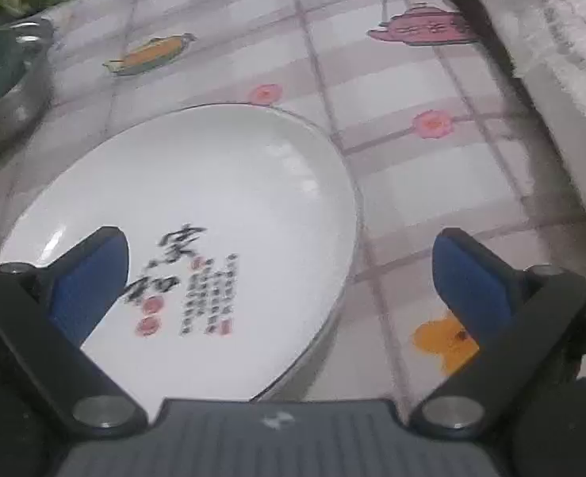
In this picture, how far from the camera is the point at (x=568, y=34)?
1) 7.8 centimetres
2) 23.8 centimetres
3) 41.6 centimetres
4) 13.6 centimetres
2
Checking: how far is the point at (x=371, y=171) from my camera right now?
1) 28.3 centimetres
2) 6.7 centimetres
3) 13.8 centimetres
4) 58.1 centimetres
1
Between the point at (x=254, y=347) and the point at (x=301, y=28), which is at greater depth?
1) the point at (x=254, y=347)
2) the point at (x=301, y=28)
2
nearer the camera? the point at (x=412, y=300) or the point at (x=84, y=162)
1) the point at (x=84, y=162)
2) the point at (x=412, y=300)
2
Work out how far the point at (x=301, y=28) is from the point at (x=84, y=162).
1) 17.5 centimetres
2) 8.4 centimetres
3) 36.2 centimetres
1
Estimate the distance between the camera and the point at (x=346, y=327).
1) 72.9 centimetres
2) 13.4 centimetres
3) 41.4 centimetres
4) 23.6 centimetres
4
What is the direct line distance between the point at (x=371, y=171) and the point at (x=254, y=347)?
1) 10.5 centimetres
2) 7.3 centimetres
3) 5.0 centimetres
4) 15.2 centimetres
1
